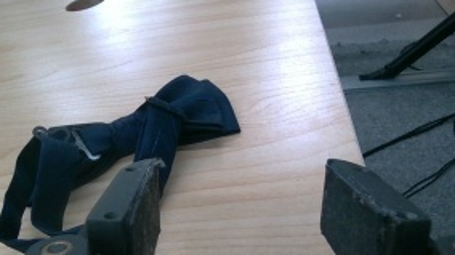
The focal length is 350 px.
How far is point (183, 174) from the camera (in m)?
0.179
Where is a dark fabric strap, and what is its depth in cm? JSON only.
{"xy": [185, 116], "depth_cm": 18.1}
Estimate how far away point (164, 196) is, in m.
0.170
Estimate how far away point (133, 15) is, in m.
0.345
